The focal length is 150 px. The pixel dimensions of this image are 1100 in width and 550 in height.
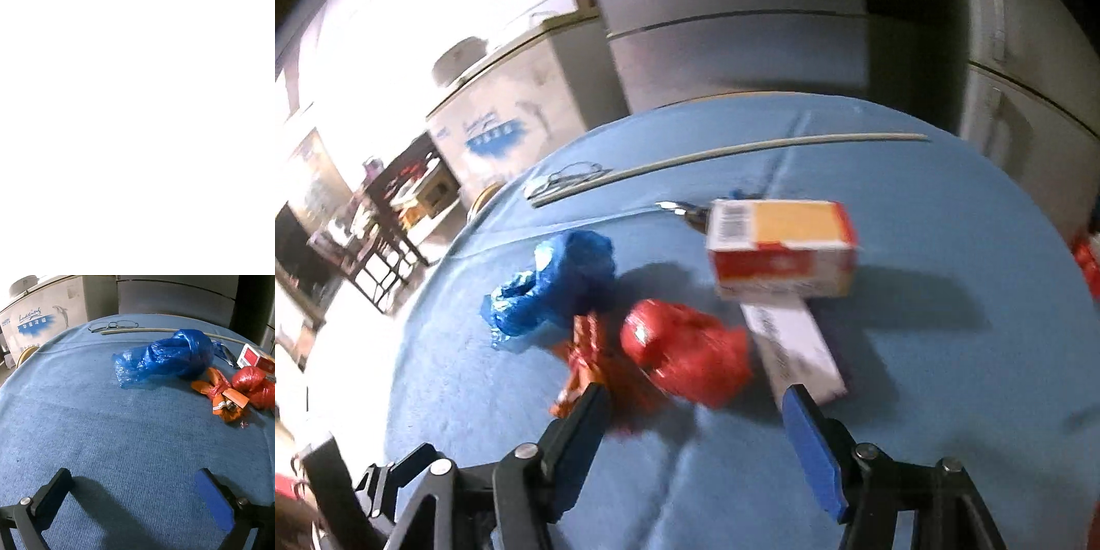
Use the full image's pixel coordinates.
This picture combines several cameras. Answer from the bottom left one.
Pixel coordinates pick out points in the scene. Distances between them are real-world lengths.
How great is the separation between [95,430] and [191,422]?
0.098 meters

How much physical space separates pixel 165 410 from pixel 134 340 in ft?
0.669

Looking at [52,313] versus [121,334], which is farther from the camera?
[52,313]

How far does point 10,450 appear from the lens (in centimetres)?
11.8

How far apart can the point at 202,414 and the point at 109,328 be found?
0.327 meters

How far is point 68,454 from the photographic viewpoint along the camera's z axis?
12.1 cm

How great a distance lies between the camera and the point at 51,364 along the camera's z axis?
0.756ft

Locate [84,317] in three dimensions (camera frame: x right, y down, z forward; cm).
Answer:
(-32.6, -61.5, 76.7)

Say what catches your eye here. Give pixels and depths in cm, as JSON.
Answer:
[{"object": "long pale stick", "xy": [157, 330], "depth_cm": 33.9}, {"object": "knotted blue plastic bag", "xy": [172, 357], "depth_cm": 15.1}, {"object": "red plastic bag", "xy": [256, 387], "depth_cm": 13.9}, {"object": "blue cloth table", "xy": [109, 430], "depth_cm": 13.9}, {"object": "white chest freezer", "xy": [42, 319], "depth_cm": 78.2}]

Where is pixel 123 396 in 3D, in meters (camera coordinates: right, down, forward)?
(-0.016, -0.019, 0.171)

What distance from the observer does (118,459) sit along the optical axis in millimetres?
120

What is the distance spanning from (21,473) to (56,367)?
18.3 cm

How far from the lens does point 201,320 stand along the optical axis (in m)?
0.581

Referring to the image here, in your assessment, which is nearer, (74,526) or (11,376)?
(74,526)

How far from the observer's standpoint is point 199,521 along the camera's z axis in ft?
0.277

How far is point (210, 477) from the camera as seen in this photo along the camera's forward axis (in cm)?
8.8

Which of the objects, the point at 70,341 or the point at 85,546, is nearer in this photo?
the point at 85,546

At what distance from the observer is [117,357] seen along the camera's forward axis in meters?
0.184
